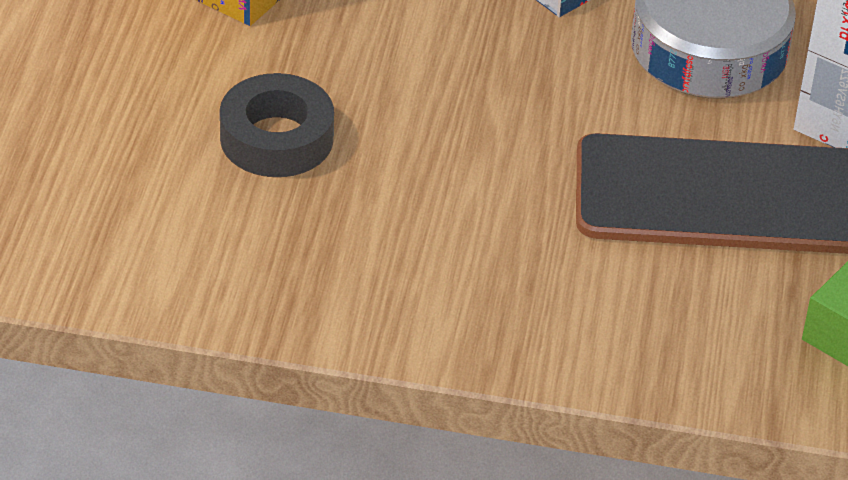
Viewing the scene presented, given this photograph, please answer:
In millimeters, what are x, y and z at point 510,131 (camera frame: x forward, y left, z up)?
(1414, -45, 56)

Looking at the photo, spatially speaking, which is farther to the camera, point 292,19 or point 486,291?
point 292,19

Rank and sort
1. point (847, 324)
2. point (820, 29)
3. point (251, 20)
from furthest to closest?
point (251, 20)
point (820, 29)
point (847, 324)

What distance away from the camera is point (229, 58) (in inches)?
56.90

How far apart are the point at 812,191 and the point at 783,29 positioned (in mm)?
100

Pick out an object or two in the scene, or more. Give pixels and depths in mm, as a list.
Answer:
- can [713, 44]: 1416 mm

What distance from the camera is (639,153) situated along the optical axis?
1.394 metres

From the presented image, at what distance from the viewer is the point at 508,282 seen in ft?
4.382

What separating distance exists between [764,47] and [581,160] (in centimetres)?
11.8

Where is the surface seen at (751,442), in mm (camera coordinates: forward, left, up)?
(1270, -153, -95)

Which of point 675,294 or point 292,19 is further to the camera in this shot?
point 292,19

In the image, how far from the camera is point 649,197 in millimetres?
1371

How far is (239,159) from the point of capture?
1382 mm

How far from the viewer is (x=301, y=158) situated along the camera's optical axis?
1.377m

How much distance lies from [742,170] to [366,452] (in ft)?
3.464

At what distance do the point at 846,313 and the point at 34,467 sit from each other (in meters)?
1.220

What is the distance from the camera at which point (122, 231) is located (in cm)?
135.0

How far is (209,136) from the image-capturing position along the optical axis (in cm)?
140.1
